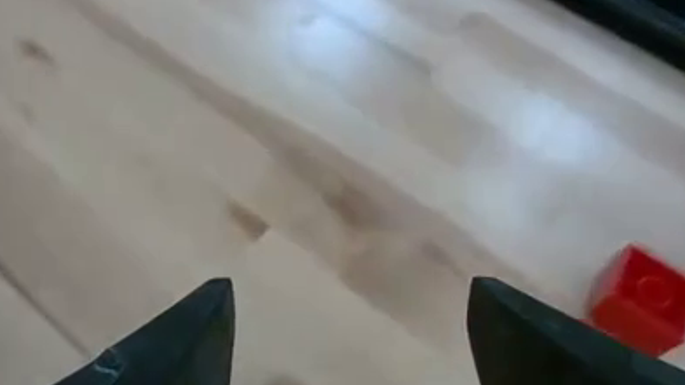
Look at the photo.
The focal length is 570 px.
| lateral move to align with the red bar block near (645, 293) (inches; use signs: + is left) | -4.9 |
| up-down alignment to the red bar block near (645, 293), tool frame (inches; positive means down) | 2.2 |
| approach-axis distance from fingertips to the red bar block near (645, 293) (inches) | 4.1 |
